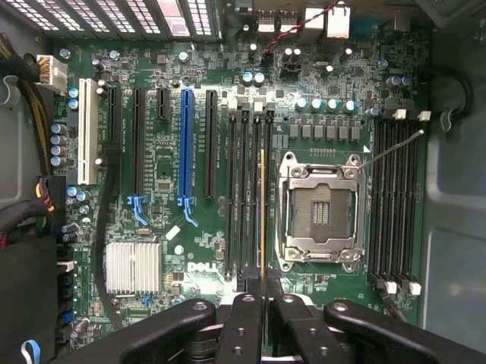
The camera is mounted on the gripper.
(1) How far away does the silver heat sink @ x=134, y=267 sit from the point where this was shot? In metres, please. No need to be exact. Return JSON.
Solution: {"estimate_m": 0.25}
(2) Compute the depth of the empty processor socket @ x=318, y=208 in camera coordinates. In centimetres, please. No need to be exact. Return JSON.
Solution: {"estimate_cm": 26}
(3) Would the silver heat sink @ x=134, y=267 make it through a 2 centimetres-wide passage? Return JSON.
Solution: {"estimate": false}
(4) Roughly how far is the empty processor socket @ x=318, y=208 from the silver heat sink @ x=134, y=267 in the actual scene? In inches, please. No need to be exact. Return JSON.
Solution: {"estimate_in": 6}
